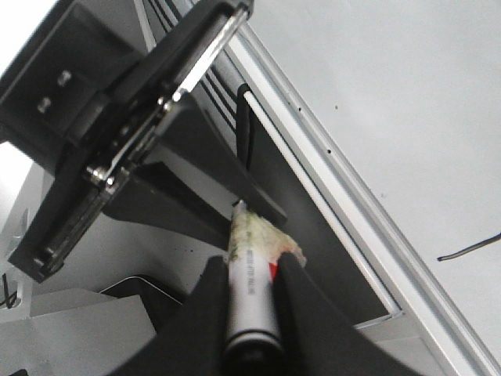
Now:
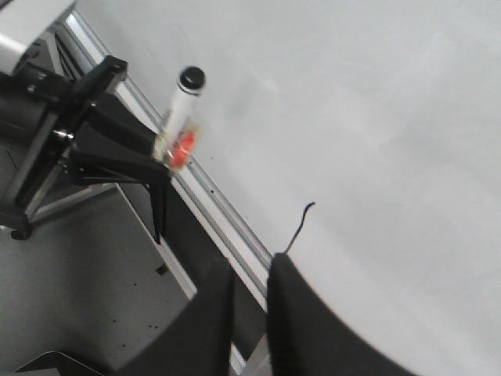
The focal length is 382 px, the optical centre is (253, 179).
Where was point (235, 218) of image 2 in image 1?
[362, 192]
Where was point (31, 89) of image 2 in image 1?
moved
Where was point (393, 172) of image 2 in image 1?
out of view
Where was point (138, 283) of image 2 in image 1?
hidden
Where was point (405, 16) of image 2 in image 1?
out of view
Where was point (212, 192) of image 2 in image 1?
[329, 152]
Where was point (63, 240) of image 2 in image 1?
hidden
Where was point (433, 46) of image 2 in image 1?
out of view
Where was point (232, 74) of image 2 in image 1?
out of view
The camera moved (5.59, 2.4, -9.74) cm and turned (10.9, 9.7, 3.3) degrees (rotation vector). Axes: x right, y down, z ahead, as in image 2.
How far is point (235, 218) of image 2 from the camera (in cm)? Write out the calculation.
Match in image 1: (362, 192)
Lens distortion: small
Corrected for the turn = (362, 192) rotated by (-10.9, -9.7, -3.3) degrees = (299, 260)
Disparity in x = 299 - 235 = 64 px
Pixels from centre = 299 - 253 = 46 px
Depth = (focal length * move right - pixels from centre * move ahead) / disparity = (382 * 5.59 - 46 * (-9.74)) / 64 = (2135.38 - (-448.04)) / 64 = 2583.42 / 64 = 40.4 cm
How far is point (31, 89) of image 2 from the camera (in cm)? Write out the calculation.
Match in image 1: it moved, so can't triangulate
Depth: about 24.9 cm
